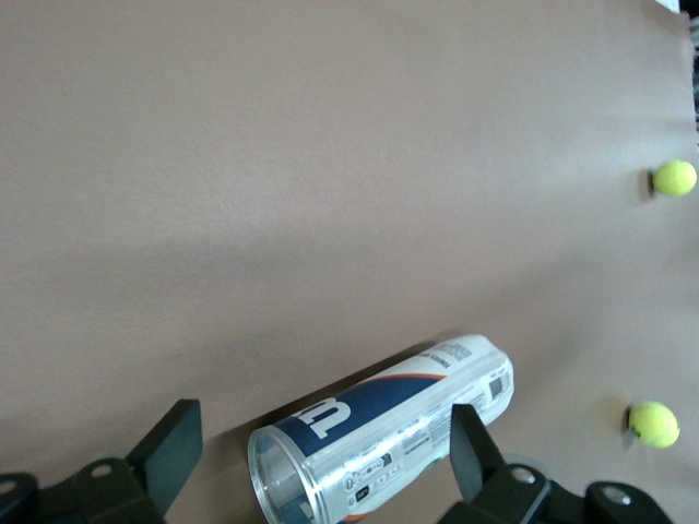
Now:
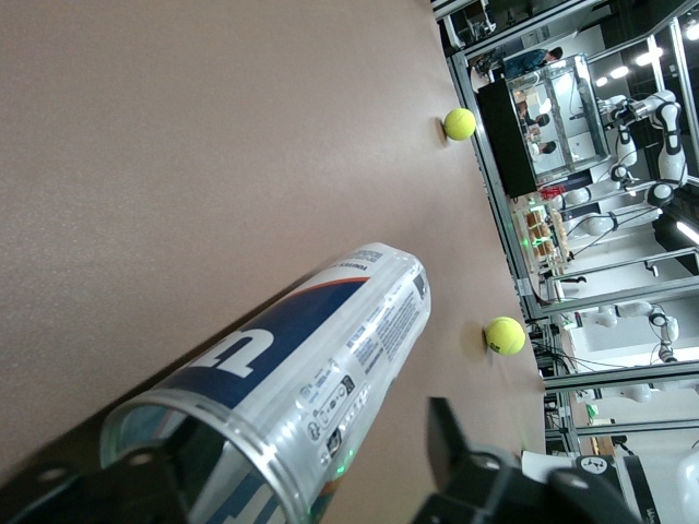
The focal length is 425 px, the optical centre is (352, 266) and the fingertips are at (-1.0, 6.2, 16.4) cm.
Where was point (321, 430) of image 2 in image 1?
[354, 484]
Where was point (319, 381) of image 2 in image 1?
[365, 453]
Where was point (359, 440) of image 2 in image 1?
[388, 496]
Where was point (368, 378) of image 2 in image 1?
[406, 457]
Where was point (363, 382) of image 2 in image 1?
[399, 460]
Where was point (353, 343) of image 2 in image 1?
[403, 431]
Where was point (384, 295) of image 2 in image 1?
[451, 394]
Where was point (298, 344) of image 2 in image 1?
[363, 424]
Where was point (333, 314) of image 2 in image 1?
[399, 405]
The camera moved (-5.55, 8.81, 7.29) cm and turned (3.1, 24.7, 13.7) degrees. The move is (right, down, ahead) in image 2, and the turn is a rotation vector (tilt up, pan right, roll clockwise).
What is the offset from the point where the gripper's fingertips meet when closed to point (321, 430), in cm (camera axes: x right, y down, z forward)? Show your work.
Same point in image 1: (354, 484)
Lens distortion: small
Without the rotation = (354, 484) rotated by (-3.1, -24.7, -13.7) degrees = (221, 546)
Shift in y = 546 - 430 = 116 px
Pixels from centre = 546 - 266 = 280 px
Depth = (focal length * move down - pixels from centre * move ahead) / shift = (425 * 8.81 - 280 * 7.29) / 116 = (3744.25 - 2041.2) / 116 = 1703.05 / 116 = 14.7 cm
Right of the camera = (x - centre x) * depth / focal length = (321 - 352) * 14.7 / 425 = -1.1 cm
Down from the camera = (y - centre y) * depth / focal length = (430 - 266) * 14.7 / 425 = 5.7 cm
From the fingertips = (right, down, depth) - fingertips = (-1.1, 5.7, 14.7) - (-1.0, 6.2, 16.4) = (-0.1, -0.5, -1.7) cm
Between the fingers? yes
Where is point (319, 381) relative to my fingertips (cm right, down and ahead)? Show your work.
Same point in image 1: (365, 453)
Lens distortion: small
Without the rotation = (365, 453) rotated by (-3.1, -24.7, -13.7) degrees = (225, 508)
Shift in y = 508 - 381 = 127 px
Pixels from centre = 508 - 266 = 242 px
Depth = (focal length * move down - pixels from centre * move ahead) / shift = (425 * 8.81 - 242 * 7.29) / 127 = (3744.25 - 1764.18) / 127 = 1980.07 / 127 = 15.6 cm
Right of the camera = (x - centre x) * depth / focal length = (319 - 352) * 15.6 / 425 = -1.2 cm
Down from the camera = (y - centre y) * depth / focal length = (381 - 266) * 15.6 / 425 = 4.2 cm
From the fingertips = (right, down, depth) - fingertips = (-1.2, 4.2, 15.6) - (-1.0, 6.2, 16.4) = (-0.2, -2.0, -0.8) cm
Between the fingers? no
